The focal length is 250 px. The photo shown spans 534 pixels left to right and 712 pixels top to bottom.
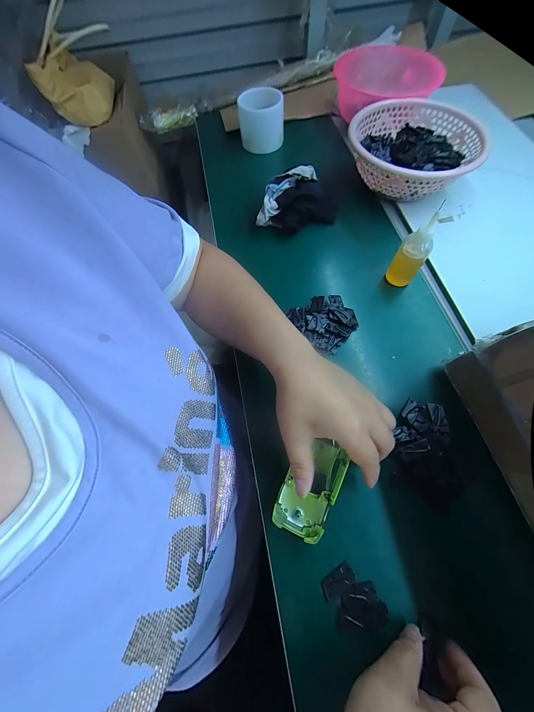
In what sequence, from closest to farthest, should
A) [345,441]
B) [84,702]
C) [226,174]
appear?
[84,702]
[345,441]
[226,174]

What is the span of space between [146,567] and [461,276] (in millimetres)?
671

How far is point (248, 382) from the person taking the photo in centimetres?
34.0

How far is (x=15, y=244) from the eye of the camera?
13.9 centimetres

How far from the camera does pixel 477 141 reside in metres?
0.379

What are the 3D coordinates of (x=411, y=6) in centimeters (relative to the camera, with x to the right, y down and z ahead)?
(34.5, -83.3, 60.4)

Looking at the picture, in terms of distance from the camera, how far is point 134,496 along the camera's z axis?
0.168 meters

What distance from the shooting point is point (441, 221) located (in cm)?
41.0

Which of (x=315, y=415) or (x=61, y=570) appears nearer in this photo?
(x=61, y=570)

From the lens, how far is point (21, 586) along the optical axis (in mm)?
119

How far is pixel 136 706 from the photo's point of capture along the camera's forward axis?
0.458 feet

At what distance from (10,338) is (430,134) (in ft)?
2.039

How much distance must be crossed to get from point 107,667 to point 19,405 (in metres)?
0.144

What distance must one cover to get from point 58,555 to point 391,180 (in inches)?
20.90

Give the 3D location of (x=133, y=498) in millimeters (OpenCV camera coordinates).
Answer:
(-88, 94, 167)

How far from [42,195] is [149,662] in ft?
0.918

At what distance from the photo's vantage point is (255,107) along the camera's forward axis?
1.508 ft

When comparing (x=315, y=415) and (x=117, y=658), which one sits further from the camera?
(x=315, y=415)

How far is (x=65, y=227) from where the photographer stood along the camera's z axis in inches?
6.22

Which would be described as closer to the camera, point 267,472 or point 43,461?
point 43,461

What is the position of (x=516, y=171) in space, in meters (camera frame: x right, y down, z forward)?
(0.440, -0.325, 0.447)

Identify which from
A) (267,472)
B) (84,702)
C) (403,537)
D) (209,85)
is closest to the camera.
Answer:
(84,702)

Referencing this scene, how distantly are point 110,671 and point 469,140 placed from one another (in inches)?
27.02
